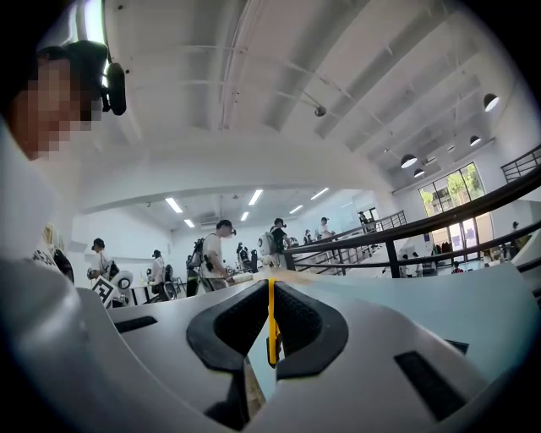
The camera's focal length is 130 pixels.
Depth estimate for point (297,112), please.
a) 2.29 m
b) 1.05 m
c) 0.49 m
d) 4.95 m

a

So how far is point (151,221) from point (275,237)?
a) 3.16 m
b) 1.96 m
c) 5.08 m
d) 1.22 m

c

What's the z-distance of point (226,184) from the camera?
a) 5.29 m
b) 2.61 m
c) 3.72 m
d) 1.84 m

d

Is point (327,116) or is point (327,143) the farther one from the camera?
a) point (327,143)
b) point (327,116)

a

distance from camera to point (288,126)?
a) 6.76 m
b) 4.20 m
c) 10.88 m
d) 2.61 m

d

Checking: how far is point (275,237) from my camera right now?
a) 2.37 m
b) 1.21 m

a

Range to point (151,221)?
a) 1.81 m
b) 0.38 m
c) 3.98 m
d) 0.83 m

c

